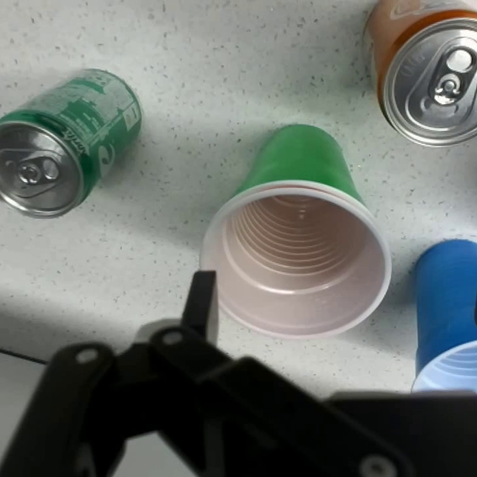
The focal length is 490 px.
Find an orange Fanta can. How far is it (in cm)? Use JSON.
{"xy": [448, 82], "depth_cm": 19.9}
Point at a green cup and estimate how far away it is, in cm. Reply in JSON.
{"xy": [302, 156], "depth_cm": 25.7}
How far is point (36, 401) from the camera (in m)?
0.094
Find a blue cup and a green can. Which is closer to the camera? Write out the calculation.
Blue cup: at (448, 292), depth ≈ 32.0 cm
Green can: at (60, 142), depth ≈ 24.2 cm
Depths: 24.2 < 32.0
Closer to the camera: green can
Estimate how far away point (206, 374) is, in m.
0.096
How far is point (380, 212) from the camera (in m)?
0.354
